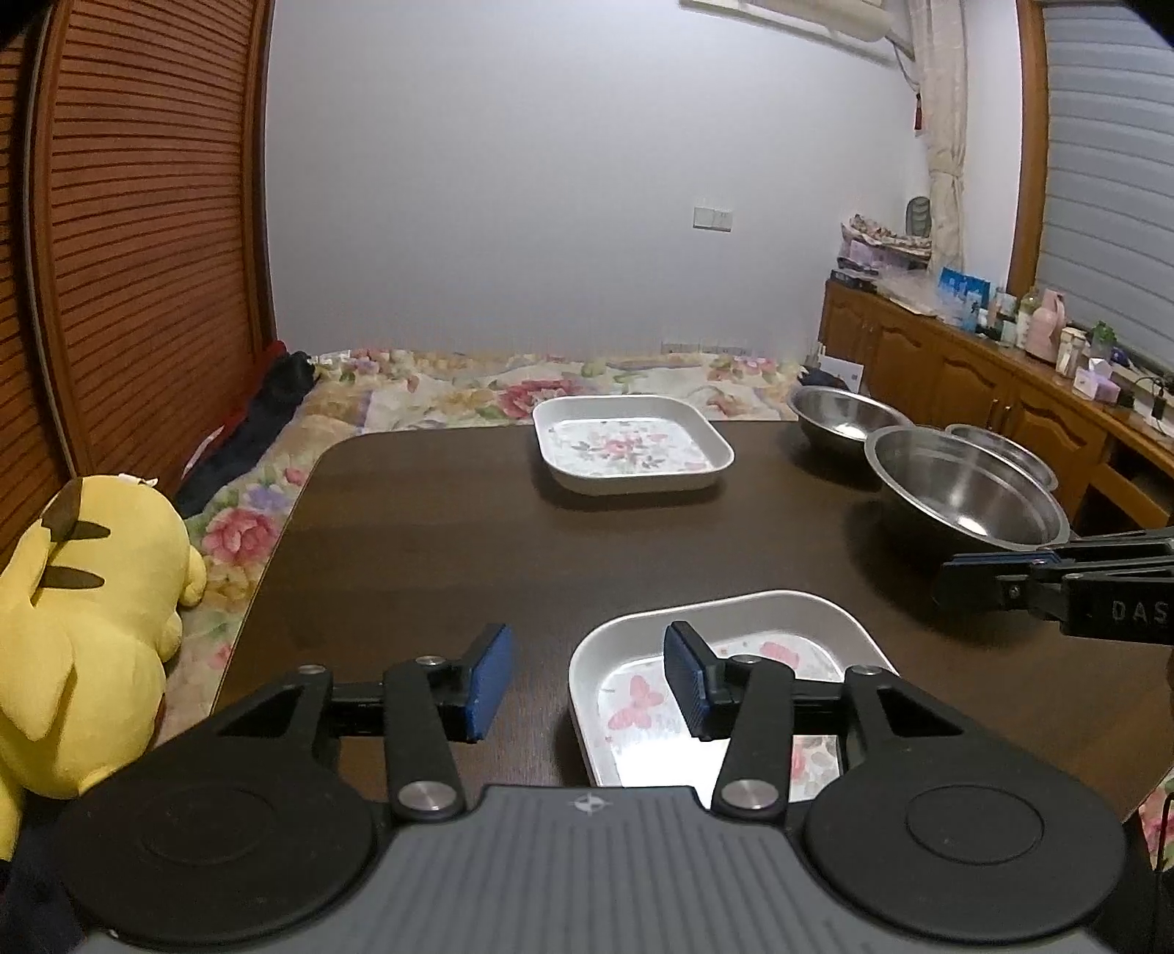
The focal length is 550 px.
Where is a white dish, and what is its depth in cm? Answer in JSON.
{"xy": [601, 445], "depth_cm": 45.2}
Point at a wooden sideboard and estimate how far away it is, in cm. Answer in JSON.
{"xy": [939, 376], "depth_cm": 152.2}
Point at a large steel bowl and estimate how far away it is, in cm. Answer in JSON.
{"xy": [952, 498], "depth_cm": 38.8}
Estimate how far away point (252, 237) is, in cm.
94.1
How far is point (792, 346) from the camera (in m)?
2.294
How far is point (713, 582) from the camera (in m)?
0.317
